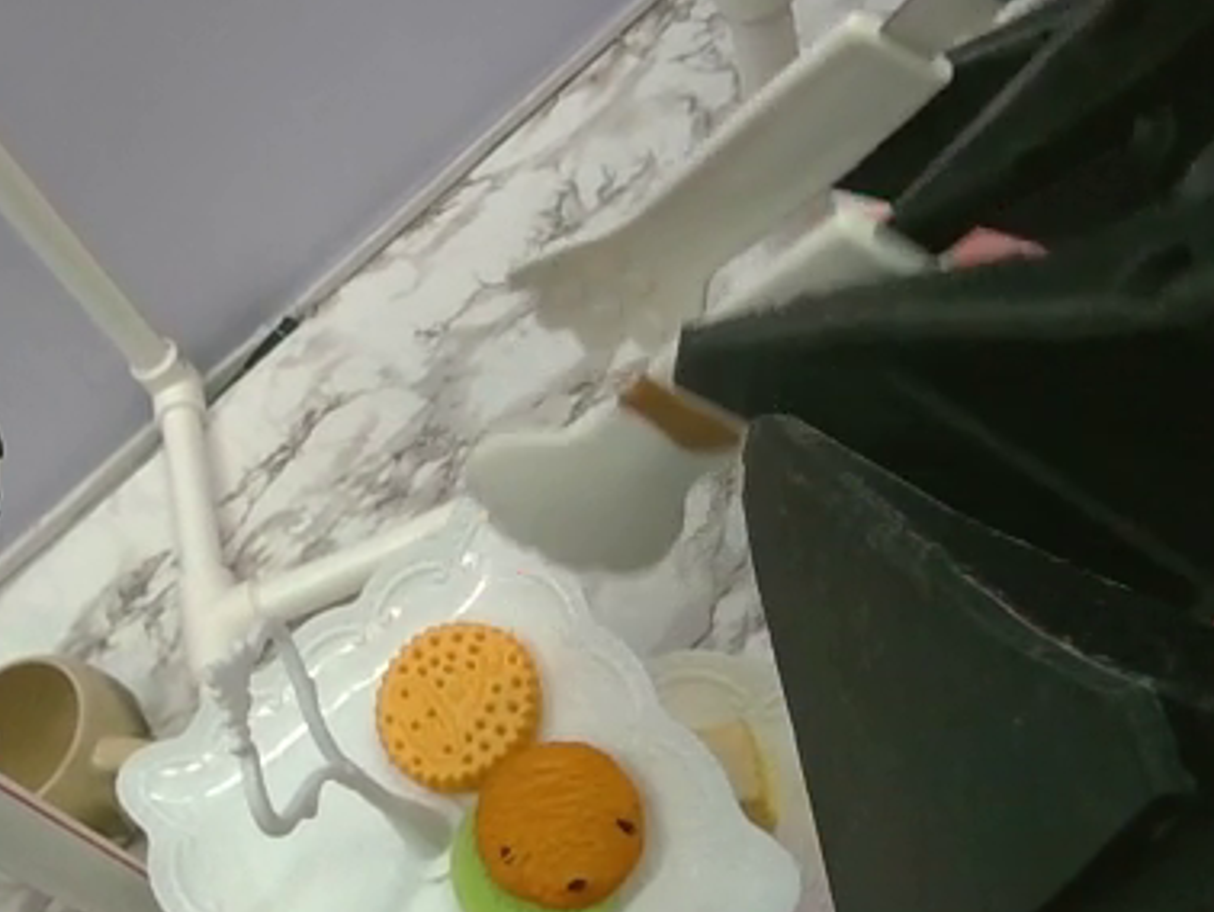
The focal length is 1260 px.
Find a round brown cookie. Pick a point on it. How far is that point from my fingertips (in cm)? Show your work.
Where the fingertips would meet: at (367, 442), depth ≈ 14.9 cm
Round brown cookie: at (560, 810), depth ≈ 31.8 cm
Forward = object depth - fingertip depth = 31.8 - 14.9 = 16.9 cm
Right of the fingertips ≈ 4.1 cm
Down from the fingertips ≈ 11.5 cm
Total distance = √(forward² + right² + down²) = √(16.9² + 4.1² + 11.5²) = 20.8 cm
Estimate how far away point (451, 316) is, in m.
0.812
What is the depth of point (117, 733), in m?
0.617
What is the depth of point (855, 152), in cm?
21.1
